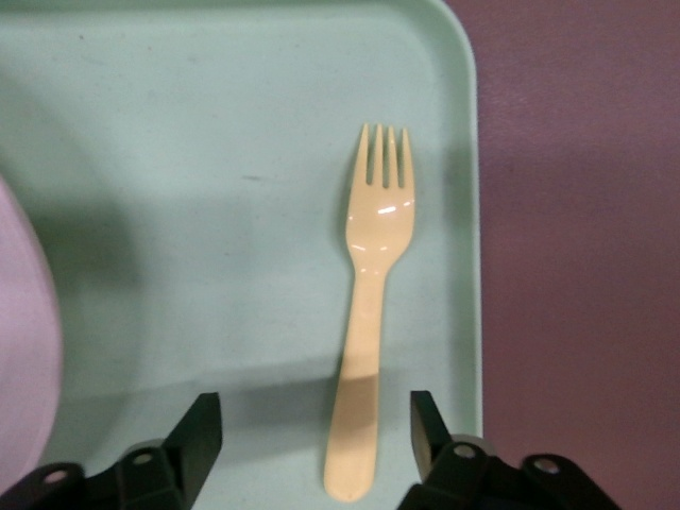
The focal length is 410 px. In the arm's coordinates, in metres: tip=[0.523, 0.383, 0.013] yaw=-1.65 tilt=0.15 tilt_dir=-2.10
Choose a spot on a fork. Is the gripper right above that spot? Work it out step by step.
Fork: at (380, 211)
Going straight down, the gripper lands at: (314, 395)
Error right in the picture ≈ 0.027 m
Error up in the picture ≈ 0.076 m
Picture right, in the arm's axes = (cos(yaw), sin(yaw)) = (cos(-1.65), sin(-1.65)) = (-0.079, -0.997)
Picture up, in the arm's axes = (-sin(yaw), cos(yaw)) = (0.997, -0.079)
Move = error right × picture right + error up × picture up = 0.027 × (-0.079, -0.997) + 0.076 × (0.997, -0.079) = (0.074, -0.033) m
Target = tip + move = (0.523, 0.383) + (0.074, -0.033) = (0.597, 0.350) m
Distance to move = √(0.074² + (-0.033)²) = 0.081 m
Lined up (within 0.02 m)? 0.081 ≥ 0.02, so no
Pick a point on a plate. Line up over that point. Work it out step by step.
Plate: at (29, 313)
Going straight down, the gripper lands at: (314, 395)
Error right in the picture ≈ -0.094 m
Error up in the picture ≈ 0.047 m
Picture right, in the arm's axes = (cos(yaw), sin(yaw)) = (cos(-1.65), sin(-1.65)) = (-0.079, -0.997)
Picture up, in the arm's axes = (-sin(yaw), cos(yaw)) = (0.997, -0.079)
Move = error right × picture right + error up × picture up = -0.094 × (-0.079, -0.997) + 0.047 × (0.997, -0.079) = (0.054, 0.090) m
Target = tip + move = (0.523, 0.383) + (0.054, 0.090) = (0.577, 0.473) m
Distance to move = √(0.054² + 0.090²) = 0.105 m
Lined up before moving (within 0.02 m)? 0.105 ≥ 0.02, so no
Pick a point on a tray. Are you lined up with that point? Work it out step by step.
Tray: at (181, 135)
Going straight down, the gripper lands at: (314, 395)
Error right in the picture ≈ -0.044 m
Error up in the picture ≈ 0.105 m
Picture right, in the arm's axes = (cos(yaw), sin(yaw)) = (cos(-1.65), sin(-1.65)) = (-0.079, -0.997)
Picture up, in the arm's axes = (-sin(yaw), cos(yaw)) = (0.997, -0.079)
Move = error right × picture right + error up × picture up = -0.044 × (-0.079, -0.997) + 0.105 × (0.997, -0.079) = (0.108, 0.036) m
Target = tip + move = (0.523, 0.383) + (0.108, 0.036) = (0.631, 0.419) m
Distance to move = √(0.108² + 0.036²) = 0.114 m
Lined up (within 0.02 m)? 0.114 ≥ 0.02, so no
